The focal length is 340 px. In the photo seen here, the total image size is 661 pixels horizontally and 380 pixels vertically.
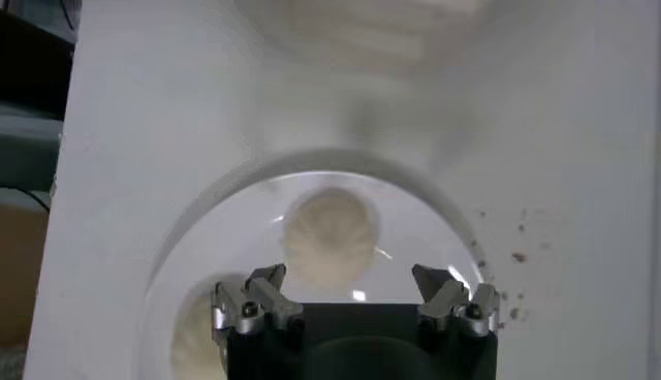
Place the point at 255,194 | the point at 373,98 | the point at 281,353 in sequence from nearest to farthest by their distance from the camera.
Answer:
the point at 281,353
the point at 255,194
the point at 373,98

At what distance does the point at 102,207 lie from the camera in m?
0.30

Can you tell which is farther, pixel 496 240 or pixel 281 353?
pixel 496 240

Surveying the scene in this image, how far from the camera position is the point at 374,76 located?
320 mm

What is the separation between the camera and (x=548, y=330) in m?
0.32

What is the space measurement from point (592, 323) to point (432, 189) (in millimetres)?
206

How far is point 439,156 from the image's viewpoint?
1.050 ft

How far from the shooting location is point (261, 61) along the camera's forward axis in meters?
0.31

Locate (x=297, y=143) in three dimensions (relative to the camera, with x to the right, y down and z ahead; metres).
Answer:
(-0.034, -0.045, 0.312)

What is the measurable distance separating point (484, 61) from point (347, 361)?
31.1 centimetres

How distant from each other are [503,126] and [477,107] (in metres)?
0.03

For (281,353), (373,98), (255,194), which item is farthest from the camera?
(373,98)

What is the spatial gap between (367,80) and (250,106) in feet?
0.37

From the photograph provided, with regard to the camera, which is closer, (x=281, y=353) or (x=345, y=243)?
(x=281, y=353)

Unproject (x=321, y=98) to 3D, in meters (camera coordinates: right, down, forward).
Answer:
(-0.012, -0.087, 0.316)

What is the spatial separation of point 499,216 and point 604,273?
121 mm

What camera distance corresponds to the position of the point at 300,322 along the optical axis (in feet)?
0.49

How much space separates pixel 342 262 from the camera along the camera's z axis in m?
0.31

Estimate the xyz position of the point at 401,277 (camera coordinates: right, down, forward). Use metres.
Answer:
(0.062, 0.079, 0.311)

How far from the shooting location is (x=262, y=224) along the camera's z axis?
0.29m

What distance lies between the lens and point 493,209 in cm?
32.2

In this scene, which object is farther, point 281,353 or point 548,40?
point 548,40

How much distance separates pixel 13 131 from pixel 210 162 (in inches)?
29.96
